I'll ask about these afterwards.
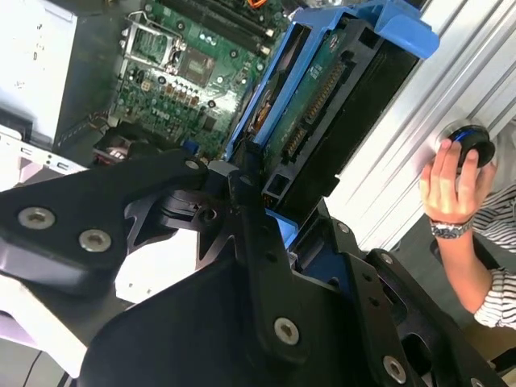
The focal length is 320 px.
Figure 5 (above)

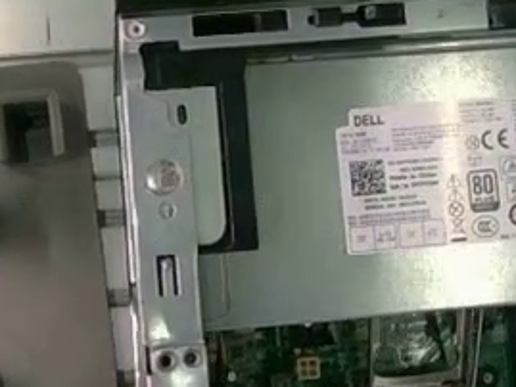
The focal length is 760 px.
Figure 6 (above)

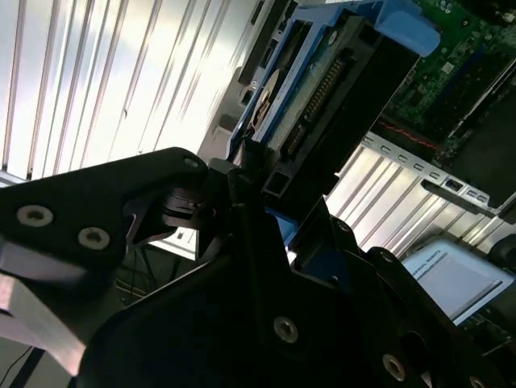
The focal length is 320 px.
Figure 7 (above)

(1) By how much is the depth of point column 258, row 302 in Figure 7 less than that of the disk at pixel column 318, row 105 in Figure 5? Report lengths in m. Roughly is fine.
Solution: 0.04 m
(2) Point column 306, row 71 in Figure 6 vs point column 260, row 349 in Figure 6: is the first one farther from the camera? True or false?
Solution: False
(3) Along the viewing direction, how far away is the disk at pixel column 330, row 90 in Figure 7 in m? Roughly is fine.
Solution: 0.11 m
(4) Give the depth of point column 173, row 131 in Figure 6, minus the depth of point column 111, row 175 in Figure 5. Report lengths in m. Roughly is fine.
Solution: 0.12 m
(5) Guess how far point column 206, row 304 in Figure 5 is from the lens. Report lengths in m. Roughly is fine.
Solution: 0.07 m
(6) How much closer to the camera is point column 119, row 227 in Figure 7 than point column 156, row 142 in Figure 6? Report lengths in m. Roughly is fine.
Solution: 0.13 m
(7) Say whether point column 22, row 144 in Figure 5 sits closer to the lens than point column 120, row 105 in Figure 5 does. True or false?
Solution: True
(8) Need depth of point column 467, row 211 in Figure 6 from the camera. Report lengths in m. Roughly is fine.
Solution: 0.24 m
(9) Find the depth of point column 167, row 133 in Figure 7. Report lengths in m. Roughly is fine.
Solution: 0.51 m
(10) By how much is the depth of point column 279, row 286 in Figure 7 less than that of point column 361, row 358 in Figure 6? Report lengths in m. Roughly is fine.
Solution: 0.30 m
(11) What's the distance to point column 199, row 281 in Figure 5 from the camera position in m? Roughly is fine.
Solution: 0.07 m
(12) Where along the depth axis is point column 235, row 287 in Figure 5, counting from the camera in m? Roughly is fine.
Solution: 0.08 m
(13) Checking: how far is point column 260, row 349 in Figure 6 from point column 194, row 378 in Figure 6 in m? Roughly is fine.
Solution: 0.16 m
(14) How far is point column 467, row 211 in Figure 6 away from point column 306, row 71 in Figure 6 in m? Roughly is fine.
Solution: 0.06 m
